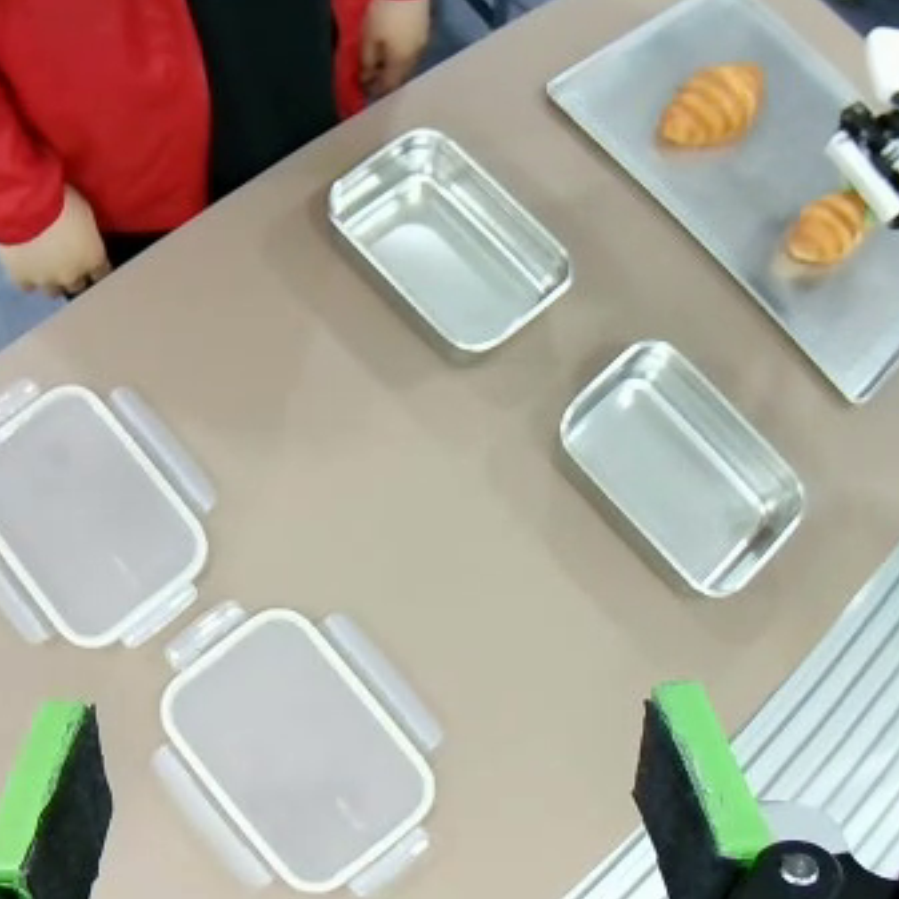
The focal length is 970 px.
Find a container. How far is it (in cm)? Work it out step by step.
Position in the image: (441, 236)
Edge pixels: (367, 164), (527, 324)
Size in pixels = √((527 - 367)² + (324 - 164)²) = 226 px
True size ≈ 18.5 cm
Distance = focal length · true size / size in pixels = 970 · 18.5 / 226 = 79.4 cm
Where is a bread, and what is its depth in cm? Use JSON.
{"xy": [713, 108], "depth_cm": 82.5}
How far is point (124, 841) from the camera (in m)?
0.633
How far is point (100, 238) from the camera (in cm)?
79.9
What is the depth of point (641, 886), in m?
0.773
